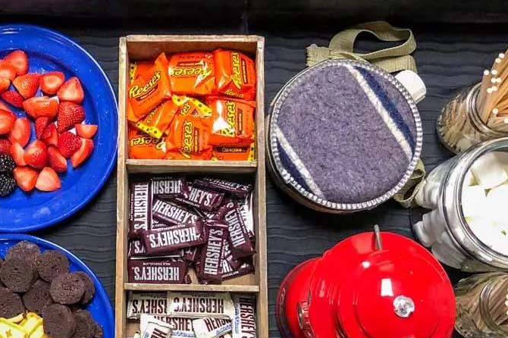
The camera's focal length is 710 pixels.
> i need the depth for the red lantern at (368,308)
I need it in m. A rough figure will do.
Around 0.64 m.
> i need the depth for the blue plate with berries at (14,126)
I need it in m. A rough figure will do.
Around 0.89 m.
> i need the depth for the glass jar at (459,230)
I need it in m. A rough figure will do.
Around 0.77 m.
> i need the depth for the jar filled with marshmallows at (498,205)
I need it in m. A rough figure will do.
Around 0.79 m.
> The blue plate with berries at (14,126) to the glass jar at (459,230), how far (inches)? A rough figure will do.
I'd say 21 in.
